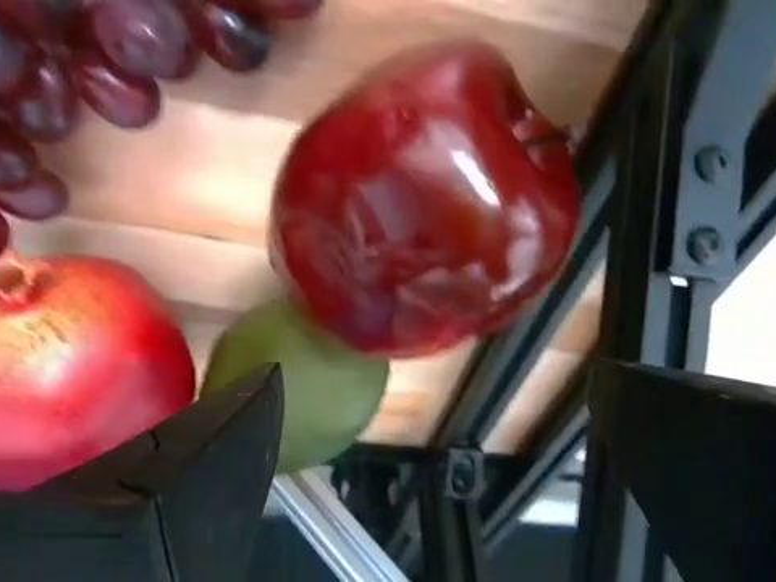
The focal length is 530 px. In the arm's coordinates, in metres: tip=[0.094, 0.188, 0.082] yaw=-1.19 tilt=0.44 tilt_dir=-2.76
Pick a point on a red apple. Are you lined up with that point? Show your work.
Red apple: at (419, 204)
Spot straight below the gripper: (430, 275)
Error right in the picture ~ -0.004 m
Error up in the picture ~ 0.018 m
Picture right, in the arm's axes = (cos(yaw), sin(yaw)) = (cos(-1.19), sin(-1.19)) = (0.372, -0.928)
Picture up, in the arm's axes = (-sin(yaw), cos(yaw)) = (0.928, 0.372)
Move = error right * picture right + error up * picture up = -0.004 * (0.372, -0.928) + 0.018 * (0.928, 0.372) = (0.015, 0.010) m
Target = tip + move = (0.094, 0.188) + (0.015, 0.010) = (0.109, 0.198) m
Length of the move = sqrt(0.015**2 + 0.010**2) = 0.018 m
Lined up (within 0.02 m)? 0.018 < 0.02, so yes
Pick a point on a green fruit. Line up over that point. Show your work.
Green fruit: at (307, 388)
Spot straight below the gripper: (430, 275)
Error right in the picture ~ -0.038 m
Error up in the picture ~ -0.057 m
Picture right, in the arm's axes = (cos(yaw), sin(yaw)) = (cos(-1.19), sin(-1.19)) = (0.372, -0.928)
Picture up, in the arm's axes = (-sin(yaw), cos(yaw)) = (0.928, 0.372)
Move = error right * picture right + error up * picture up = -0.038 * (0.372, -0.928) + (-0.057) * (0.928, 0.372) = (-0.067, 0.014) m
Target = tip + move = (0.094, 0.188) + (-0.067, 0.014) = (0.027, 0.202) m
Length of the move = sqrt((-0.067)**2 + 0.014**2) = 0.068 m
Already lined up (within 0.02 m)? 0.068 >= 0.02, so no
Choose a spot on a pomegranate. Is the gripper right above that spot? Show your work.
Pomegranate: at (47, 364)
Spot straight below the gripper: (430, 275)
Error right in the picture ~ -0.110 m
Error up in the picture ~ -0.032 m
Picture right, in the arm's axes = (cos(yaw), sin(yaw)) = (cos(-1.19), sin(-1.19)) = (0.372, -0.928)
Picture up, in the arm's axes = (-sin(yaw), cos(yaw)) = (0.928, 0.372)
Move = error right * picture right + error up * picture up = -0.110 * (0.372, -0.928) + (-0.032) * (0.928, 0.372) = (-0.071, 0.090) m
Target = tip + move = (0.094, 0.188) + (-0.071, 0.090) = (0.023, 0.278) m
Length of the move = sqrt((-0.071)**2 + 0.090**2) = 0.115 m
Lined up (within 0.02 m)? 0.115 >= 0.02, so no
